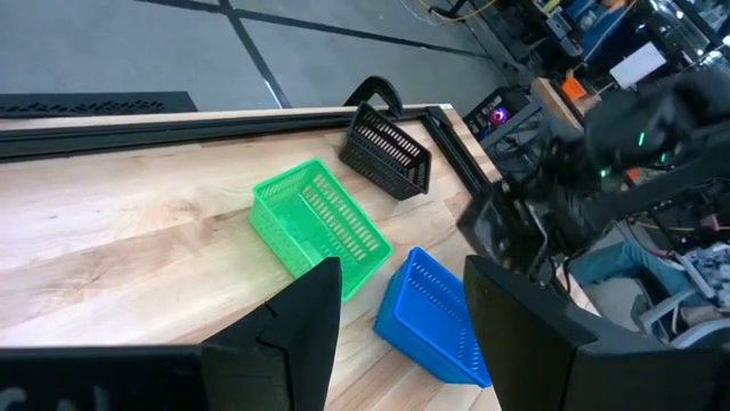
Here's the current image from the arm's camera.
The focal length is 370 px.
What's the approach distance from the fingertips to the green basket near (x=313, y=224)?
The approach-axis offset between the TCP and the green basket near (x=313, y=224) is 34.5cm.
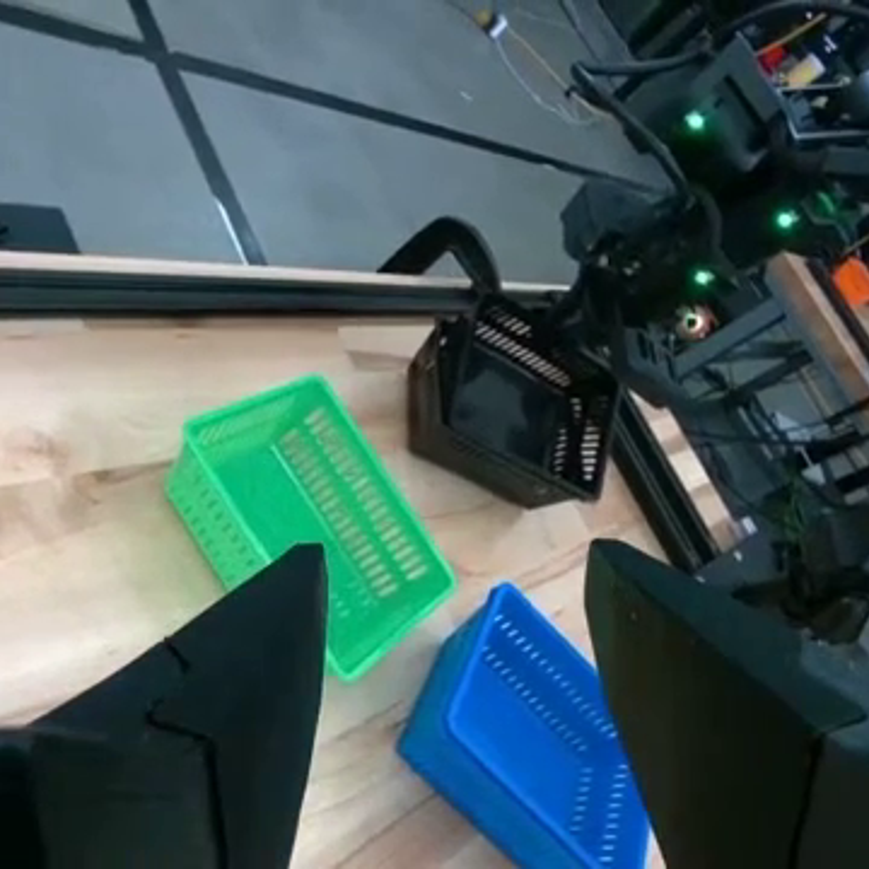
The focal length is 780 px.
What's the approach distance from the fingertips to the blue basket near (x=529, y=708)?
The approach-axis offset between the TCP and the blue basket near (x=529, y=708) is 32.6cm.
